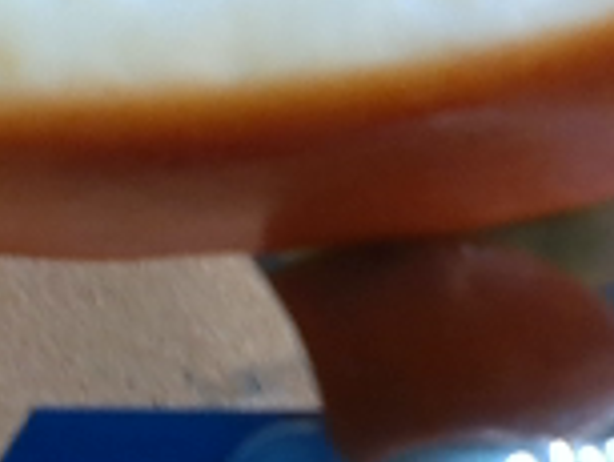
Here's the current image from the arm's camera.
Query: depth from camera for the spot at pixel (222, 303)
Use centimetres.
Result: Approximately 39.1 centimetres.
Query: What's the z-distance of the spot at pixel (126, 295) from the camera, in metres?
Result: Around 0.394 metres.
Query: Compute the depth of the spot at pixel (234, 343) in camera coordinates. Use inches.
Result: Looks like 15.2 inches.
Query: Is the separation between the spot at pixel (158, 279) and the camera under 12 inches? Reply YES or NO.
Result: NO.
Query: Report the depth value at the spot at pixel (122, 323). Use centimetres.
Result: Looks like 39.0 centimetres.
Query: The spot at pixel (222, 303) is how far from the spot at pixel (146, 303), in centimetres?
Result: Estimated: 2.4 centimetres.
